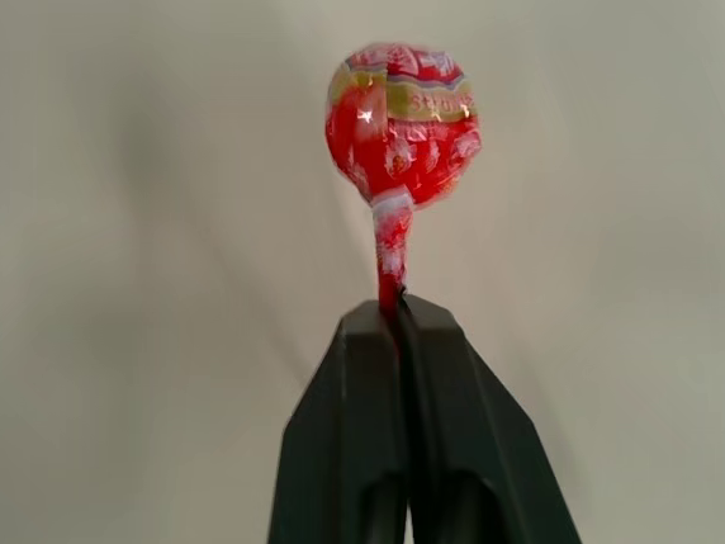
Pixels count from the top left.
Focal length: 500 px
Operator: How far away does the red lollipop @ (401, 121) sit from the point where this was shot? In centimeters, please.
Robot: Approximately 9.6 cm.
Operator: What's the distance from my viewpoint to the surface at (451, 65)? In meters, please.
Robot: It's roughly 0.100 m from the lens.
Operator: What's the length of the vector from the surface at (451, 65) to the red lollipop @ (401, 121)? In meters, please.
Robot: About 0.017 m apart.
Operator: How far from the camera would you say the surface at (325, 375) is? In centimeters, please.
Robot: Approximately 7.1 cm.
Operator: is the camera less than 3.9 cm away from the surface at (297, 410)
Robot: nope
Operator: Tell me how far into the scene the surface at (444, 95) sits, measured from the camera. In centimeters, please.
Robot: Close to 9.8 cm.
